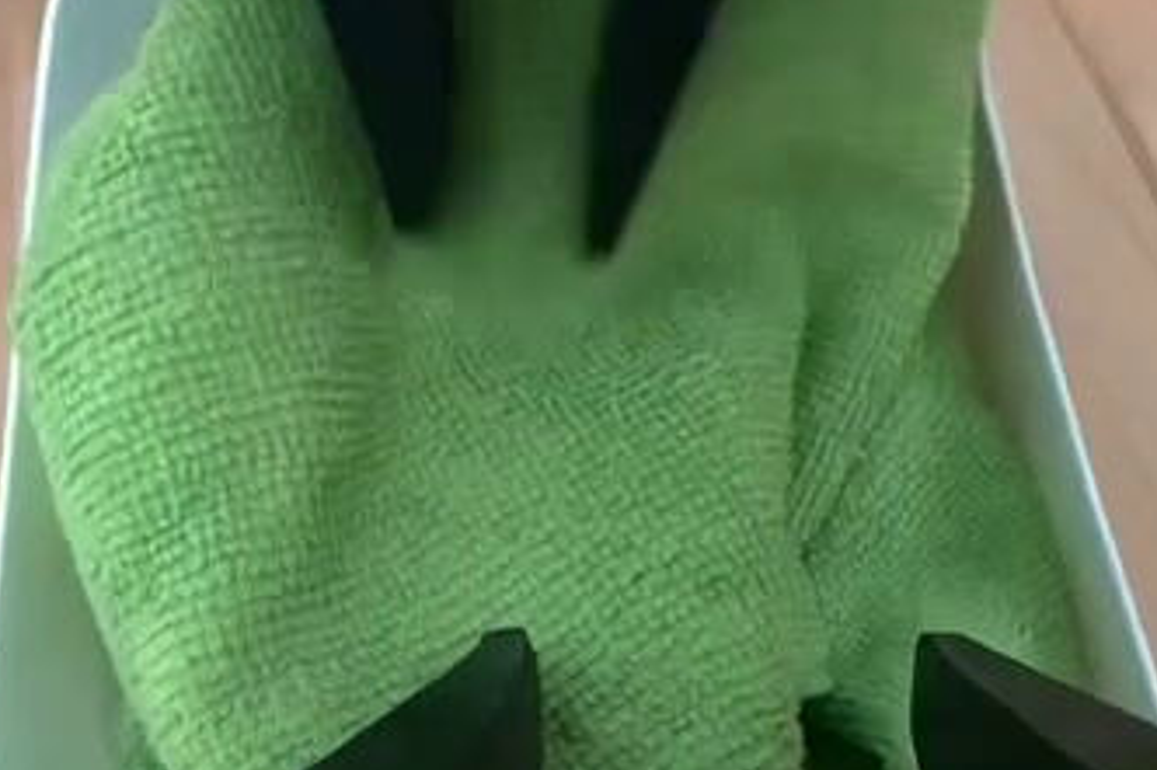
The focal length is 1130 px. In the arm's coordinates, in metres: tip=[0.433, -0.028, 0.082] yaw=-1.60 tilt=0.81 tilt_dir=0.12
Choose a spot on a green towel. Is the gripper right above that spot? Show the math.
Green towel: at (405, 444)
Spot straight below the gripper: (737, 722)
Gap right in the picture: about -0.035 m
Gap up in the picture: about 0.031 m
Picture right, in the arm's axes = (cos(yaw), sin(yaw)) = (cos(-1.60), sin(-1.60)) = (-0.029, -1.000)
Picture up, in the arm's axes = (-sin(yaw), cos(yaw)) = (1.000, -0.029)
Move = gap right * picture right + gap up * picture up = -0.035 * (-0.029, -1.000) + 0.031 * (1.000, -0.029) = (0.032, 0.034) m
New position = tip + move = (0.433, -0.028) + (0.032, 0.034) = (0.465, 0.006) m
Length of the move = sqrt(0.032^2 + 0.034^2) = 0.047 m
Lined up (within 0.02 m)? 0.047 >= 0.02, so no
